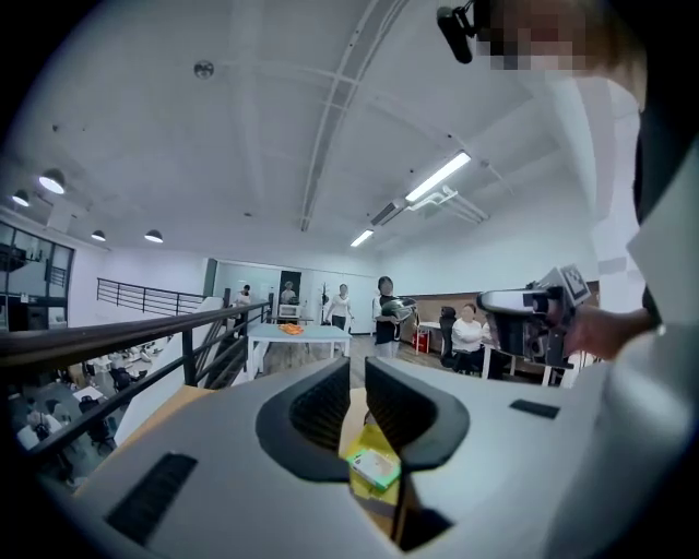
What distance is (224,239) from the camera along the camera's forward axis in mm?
4433

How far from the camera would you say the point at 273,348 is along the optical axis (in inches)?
128.78

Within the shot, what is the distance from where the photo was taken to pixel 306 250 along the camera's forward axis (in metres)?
5.328

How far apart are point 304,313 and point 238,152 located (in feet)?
17.658

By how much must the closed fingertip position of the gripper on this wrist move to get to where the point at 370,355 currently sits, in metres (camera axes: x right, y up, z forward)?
(0.432, -1.679, 3.355)

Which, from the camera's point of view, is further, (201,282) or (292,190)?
(201,282)

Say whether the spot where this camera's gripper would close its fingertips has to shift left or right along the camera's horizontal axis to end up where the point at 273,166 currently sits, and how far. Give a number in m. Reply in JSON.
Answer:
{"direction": "left", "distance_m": 1.462}

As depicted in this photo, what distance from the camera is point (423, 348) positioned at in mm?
3722

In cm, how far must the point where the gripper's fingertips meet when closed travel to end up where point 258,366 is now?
277.8

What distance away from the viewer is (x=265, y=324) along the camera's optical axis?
218.8 cm

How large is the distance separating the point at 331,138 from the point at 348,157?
55.0 cm

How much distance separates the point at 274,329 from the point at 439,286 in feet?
11.459

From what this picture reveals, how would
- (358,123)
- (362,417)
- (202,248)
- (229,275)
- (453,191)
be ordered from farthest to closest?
(229,275), (202,248), (453,191), (358,123), (362,417)

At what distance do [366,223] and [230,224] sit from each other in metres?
4.323

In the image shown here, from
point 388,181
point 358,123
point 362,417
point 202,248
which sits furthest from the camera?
point 202,248

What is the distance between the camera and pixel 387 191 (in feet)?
10.494

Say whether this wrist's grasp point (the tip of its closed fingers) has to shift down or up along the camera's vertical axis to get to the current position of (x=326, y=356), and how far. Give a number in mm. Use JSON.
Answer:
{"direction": "down", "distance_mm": 1555}

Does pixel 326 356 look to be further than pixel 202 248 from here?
No

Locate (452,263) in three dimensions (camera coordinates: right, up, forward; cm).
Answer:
(221.9, 30.9, 327.4)

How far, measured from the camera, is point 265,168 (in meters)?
2.628

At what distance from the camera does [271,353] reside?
298.5cm

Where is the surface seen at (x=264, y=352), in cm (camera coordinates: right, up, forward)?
(-165.7, -143.4, 281.5)

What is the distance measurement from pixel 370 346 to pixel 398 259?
2.777m

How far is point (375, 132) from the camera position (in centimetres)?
186.9

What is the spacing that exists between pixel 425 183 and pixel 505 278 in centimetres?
208.5

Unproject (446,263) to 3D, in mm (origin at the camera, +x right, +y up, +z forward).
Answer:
(2152, 320, 3437)
